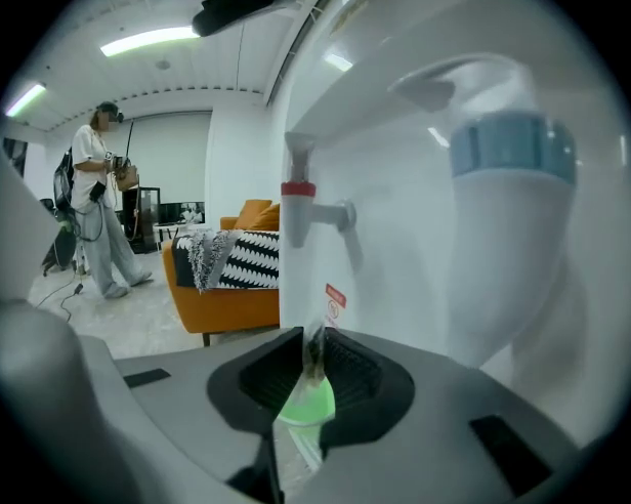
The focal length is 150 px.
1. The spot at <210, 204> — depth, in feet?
7.4 feet from the camera.
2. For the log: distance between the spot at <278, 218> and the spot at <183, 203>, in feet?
Around 8.6 feet.
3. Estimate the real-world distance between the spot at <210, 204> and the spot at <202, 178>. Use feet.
Straight line: 1.6 feet.
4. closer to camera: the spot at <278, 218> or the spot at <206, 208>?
The spot at <278, 218> is the nearer one.
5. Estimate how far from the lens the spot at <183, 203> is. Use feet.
The spot at <183, 203> sits about 7.1 feet away.
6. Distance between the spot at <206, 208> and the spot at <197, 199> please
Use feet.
0.9 feet
